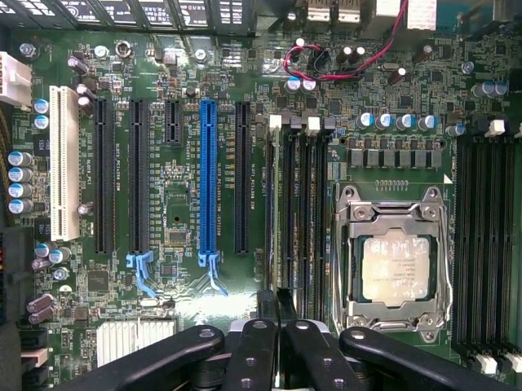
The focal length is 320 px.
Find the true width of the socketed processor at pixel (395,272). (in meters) 0.044
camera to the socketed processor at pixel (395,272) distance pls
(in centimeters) 20.0
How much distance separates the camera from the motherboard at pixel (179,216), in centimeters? 19.6
